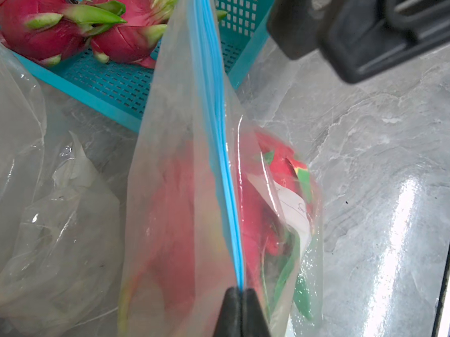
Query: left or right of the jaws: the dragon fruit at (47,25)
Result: left
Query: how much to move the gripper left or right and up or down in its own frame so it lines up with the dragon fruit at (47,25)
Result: left by 0.223 metres, up by 0.072 metres
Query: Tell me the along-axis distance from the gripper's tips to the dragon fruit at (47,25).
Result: 0.280 metres
